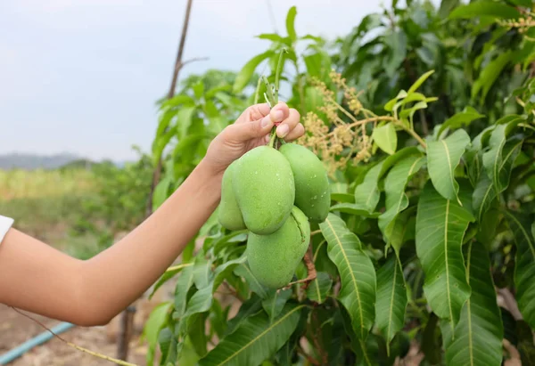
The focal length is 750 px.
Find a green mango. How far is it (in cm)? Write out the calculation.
Pixel: (264, 189)
Endpoints: (260, 146), (267, 234)
Apparent size = √((267 − 260)² + (234 − 146)²) = 88 px
Actual size ≈ 10.4 cm
Distance from the camera = focal length × actual size / apparent size = 750 × 10.4 / 88 = 88.6 cm
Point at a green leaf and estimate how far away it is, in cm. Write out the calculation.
Pixel: (441, 252)
Endpoints: (429, 183), (452, 330)
Apparent size = √((452 − 429)² + (330 − 183)²) = 149 px
Actual size ≈ 22.8 cm
Distance from the camera = focal length × actual size / apparent size = 750 × 22.8 / 149 = 114.8 cm
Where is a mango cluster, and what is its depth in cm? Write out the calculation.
Pixel: (275, 207)
Endpoints: (269, 286), (282, 145)
Apparent size = √((282 − 269)² + (286 − 145)²) = 142 px
Actual size ≈ 17.0 cm
Distance from the camera = focal length × actual size / apparent size = 750 × 17.0 / 142 = 89.8 cm
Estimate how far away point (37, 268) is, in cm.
121.0
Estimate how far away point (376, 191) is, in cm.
128.8
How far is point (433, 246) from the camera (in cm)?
115.4
